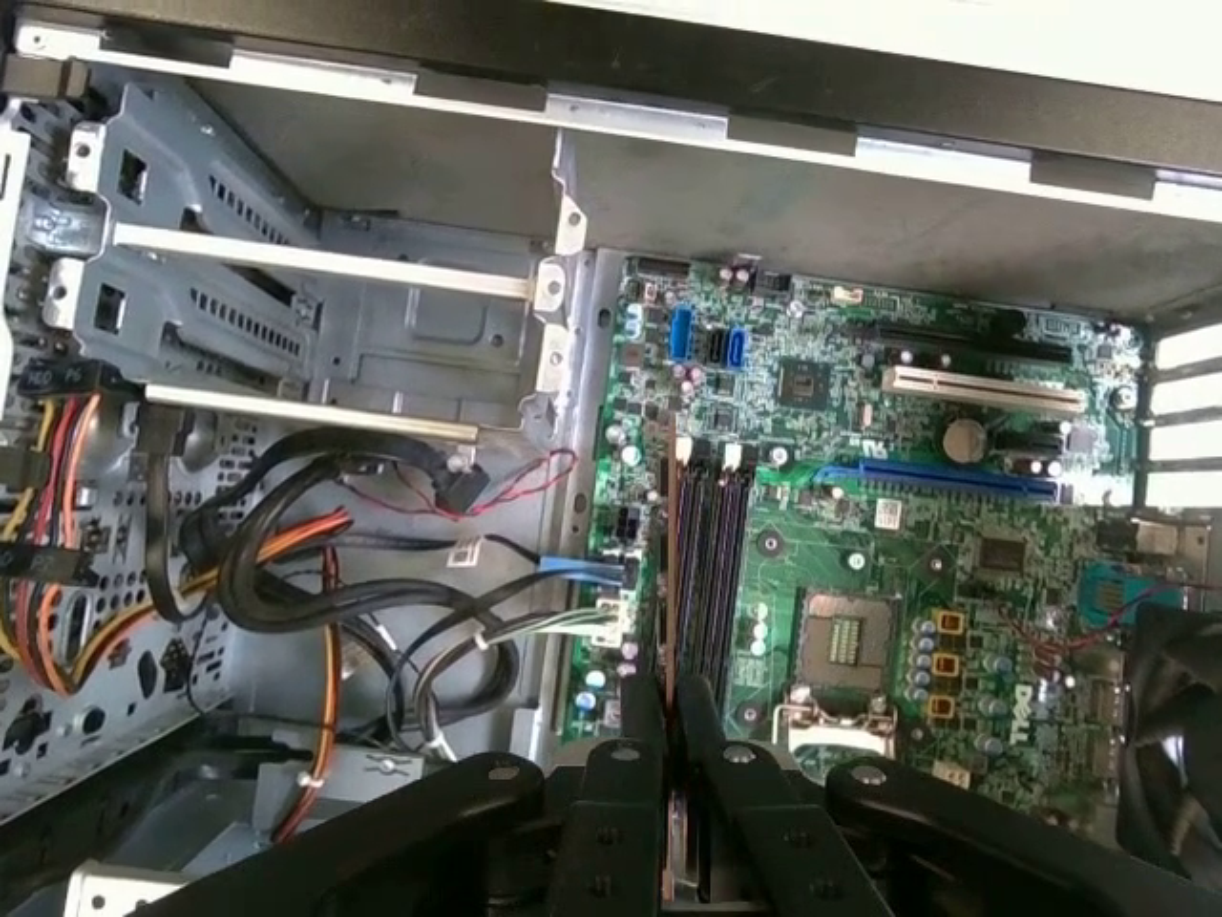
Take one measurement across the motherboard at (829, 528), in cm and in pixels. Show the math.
Real size ≈ 24.5 cm
Edge pixels: (597, 486), (1175, 591)
Size in pixels = sqrt((1175 - 597)^2 + (591 - 486)^2) = 587 px
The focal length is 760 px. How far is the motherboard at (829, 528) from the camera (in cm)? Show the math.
Distance from the camera = focal length * real size / size in pixels = 760 * 24.5 / 587 = 31.7 cm
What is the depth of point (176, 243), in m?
0.191
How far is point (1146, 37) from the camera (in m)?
0.182
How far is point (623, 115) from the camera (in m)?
0.182
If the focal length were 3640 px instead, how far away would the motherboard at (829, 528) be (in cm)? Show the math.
Distance from the camera = focal length * real size / size in pixels = 3640 * 24.5 / 587 = 151.9 cm
